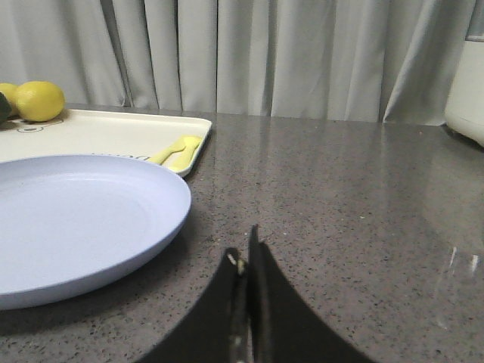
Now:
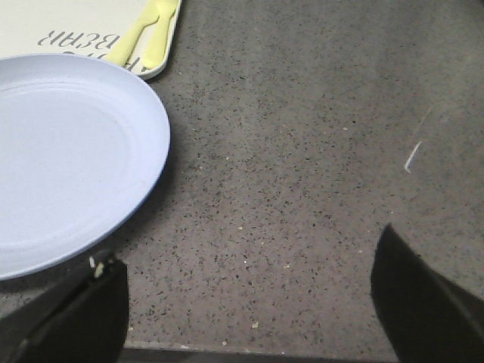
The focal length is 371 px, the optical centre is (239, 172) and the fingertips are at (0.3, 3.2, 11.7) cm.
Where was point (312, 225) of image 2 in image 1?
[342, 289]
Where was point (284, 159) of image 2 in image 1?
[304, 237]
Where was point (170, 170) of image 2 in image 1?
[188, 241]
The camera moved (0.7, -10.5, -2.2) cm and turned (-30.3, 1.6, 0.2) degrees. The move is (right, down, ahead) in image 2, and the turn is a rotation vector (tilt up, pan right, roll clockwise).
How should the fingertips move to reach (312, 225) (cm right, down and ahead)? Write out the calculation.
In image 1: (342, 289)
Lens distortion: small
Corrected for the turn = (342, 289) rotated by (30.3, -1.6, -0.2) degrees = (329, 87)
Disparity in y = 87 - 225 = -138 px
Pixels from centre = 87 - 172 = -85 px
Depth = (focal length * move down - pixels from centre * move ahead) / disparity = (371 * (-10.5) - (-85) * (-2.2)) / (-138) = (-3895.5 - 187) / (-138) = -4082.5 / (-138) = 29.6 cm
Right of the camera = (x - centre x) * depth / focal length = (312 - 239) * 29.6 / 371 = 5.8 cm
Down from the camera = (y - centre y) * depth / focal length = (225 - 172) * 29.6 / 371 = 4.2 cm
Offset = (right, down, depth) - fingertips = (5.8, 4.2, 29.6) - (0.3, 3.2, 11.7) = (5.5, 1.0, 17.9) cm
Between the fingers? no
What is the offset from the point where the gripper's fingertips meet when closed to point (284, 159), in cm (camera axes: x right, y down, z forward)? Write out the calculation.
In image 1: (304, 237)
Lens distortion: small
Corrected for the turn = (304, 237) rotated by (30.3, -1.6, -0.2) degrees = (296, 34)
Disparity in y = 34 - 159 = -125 px
Pixels from centre = 34 - 172 = -138 px
Depth = (focal length * move down - pixels from centre * move ahead) / disparity = (371 * (-10.5) - (-138) * (-2.2)) / (-125) = (-3895.5 - 303.6) / (-125) = -4199.1 / (-125) = 33.6 cm
Right of the camera = (x - centre x) * depth / focal length = (284 - 239) * 33.6 / 371 = 4.1 cm
Down from the camera = (y - centre y) * depth / focal length = (159 - 172) * 33.6 / 371 = -1.2 cm
Offset = (right, down, depth) - fingertips = (4.1, -1.2, 33.6) - (0.3, 3.2, 11.7) = (3.8, -4.4, 21.9) cm
Between the fingers? no
